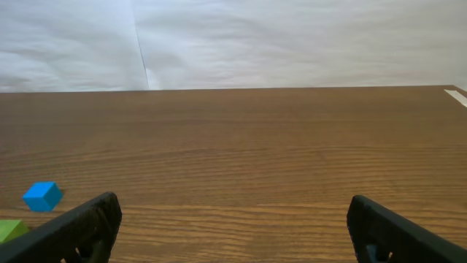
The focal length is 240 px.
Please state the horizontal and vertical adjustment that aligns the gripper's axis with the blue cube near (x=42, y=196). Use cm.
Left: 24.3 cm; down: 13.8 cm
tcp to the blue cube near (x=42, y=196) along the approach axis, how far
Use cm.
~14.8 cm
